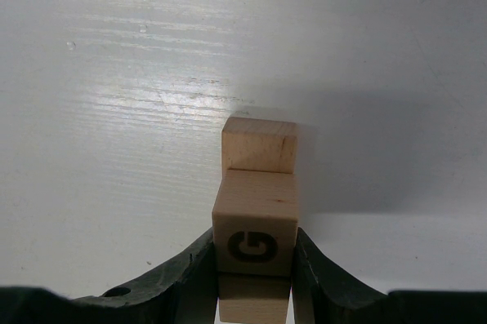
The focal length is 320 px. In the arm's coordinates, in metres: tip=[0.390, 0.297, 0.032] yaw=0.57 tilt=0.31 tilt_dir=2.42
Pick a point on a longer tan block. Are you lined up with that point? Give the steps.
Longer tan block: at (259, 146)
Where the gripper would land: (256, 234)
Error right in the picture ≈ 0.002 m
Error up in the picture ≈ 0.042 m
Picture right, in the arm's axes = (cos(yaw), sin(yaw)) = (cos(0.57), sin(0.57)) = (0.842, 0.540)
Picture up, in the arm's axes = (-sin(yaw), cos(yaw)) = (-0.540, 0.842)
Move = error right × picture right + error up × picture up = 0.002 × (0.842, 0.540) + 0.042 × (-0.540, 0.842) = (-0.021, 0.036) m
Goal = tip + move = (0.390, 0.297) + (-0.021, 0.036) = (0.369, 0.333) m
Length of the move = √((-0.021)² + 0.036²) = 0.042 m
Lined up (within 0.02 m)? 0.042 ≥ 0.02, so no
